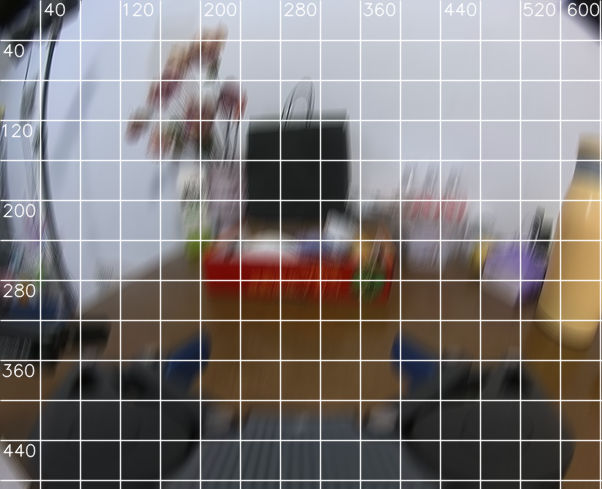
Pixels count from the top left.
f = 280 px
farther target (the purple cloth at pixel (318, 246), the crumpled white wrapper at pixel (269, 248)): The crumpled white wrapper
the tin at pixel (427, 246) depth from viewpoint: 587 millimetres
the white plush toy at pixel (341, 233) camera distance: 492 millimetres
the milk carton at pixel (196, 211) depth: 697 millimetres
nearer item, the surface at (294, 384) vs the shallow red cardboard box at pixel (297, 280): The surface at (294, 384)
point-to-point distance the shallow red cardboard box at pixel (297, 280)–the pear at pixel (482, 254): 404 millimetres
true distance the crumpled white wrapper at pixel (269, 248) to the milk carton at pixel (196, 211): 305 millimetres
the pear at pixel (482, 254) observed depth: 516 millimetres
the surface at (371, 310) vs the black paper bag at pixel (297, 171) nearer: The surface at (371, 310)
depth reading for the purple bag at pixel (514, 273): 421 millimetres
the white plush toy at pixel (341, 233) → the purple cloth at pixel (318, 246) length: 70 millimetres
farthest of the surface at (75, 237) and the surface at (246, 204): The surface at (75, 237)
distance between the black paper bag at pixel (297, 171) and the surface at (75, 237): 1299 millimetres
